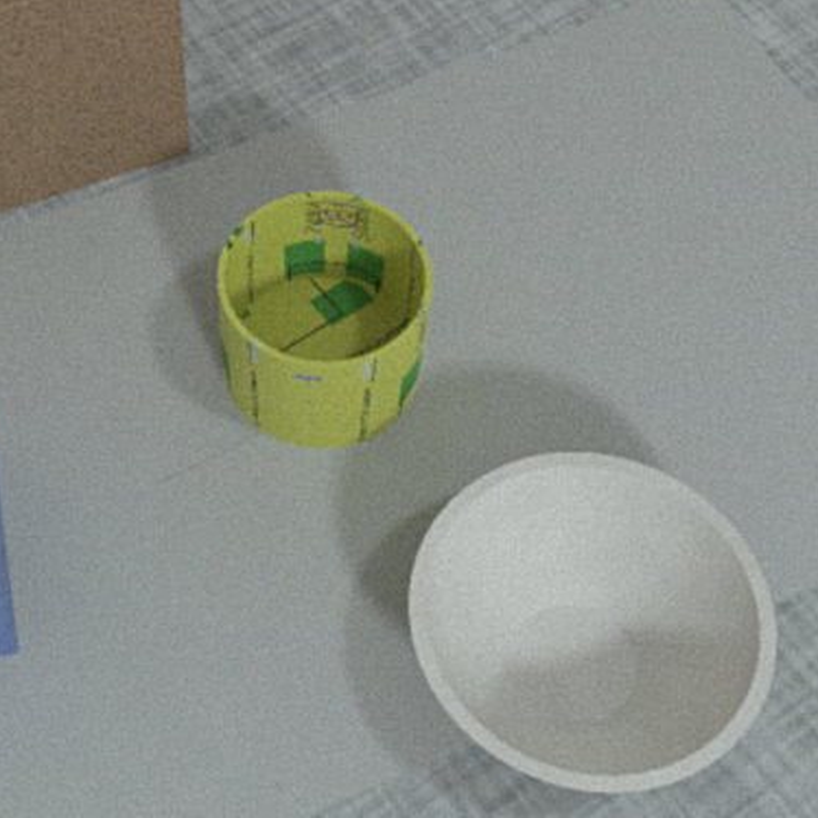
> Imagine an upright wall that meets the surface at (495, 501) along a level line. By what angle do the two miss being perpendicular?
around 57°
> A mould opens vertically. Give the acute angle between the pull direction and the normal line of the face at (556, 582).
around 49°
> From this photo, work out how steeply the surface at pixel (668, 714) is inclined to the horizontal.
around 51°
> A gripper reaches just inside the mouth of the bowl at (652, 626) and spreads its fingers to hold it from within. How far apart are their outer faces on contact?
around 89 millimeters
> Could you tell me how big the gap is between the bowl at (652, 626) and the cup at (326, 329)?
around 43 millimeters
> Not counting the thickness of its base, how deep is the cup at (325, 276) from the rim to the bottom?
around 43 millimeters
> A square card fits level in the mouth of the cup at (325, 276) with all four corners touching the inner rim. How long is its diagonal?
around 60 millimeters
